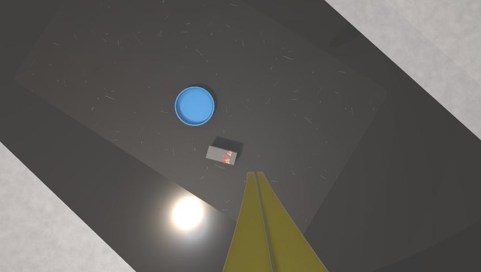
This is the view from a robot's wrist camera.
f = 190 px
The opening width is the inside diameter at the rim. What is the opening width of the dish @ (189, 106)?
approx. 8 cm
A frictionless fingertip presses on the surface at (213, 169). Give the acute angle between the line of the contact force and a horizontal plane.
approx. 90°
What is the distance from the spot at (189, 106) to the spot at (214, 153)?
approx. 11 cm
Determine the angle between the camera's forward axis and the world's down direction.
approx. 2°
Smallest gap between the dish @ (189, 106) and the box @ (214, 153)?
approx. 5 cm
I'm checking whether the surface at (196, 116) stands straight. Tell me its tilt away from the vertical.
approx. 90°
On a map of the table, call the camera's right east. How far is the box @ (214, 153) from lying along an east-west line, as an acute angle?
approx. 15°
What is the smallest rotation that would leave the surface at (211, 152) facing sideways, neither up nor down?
approx. 90°
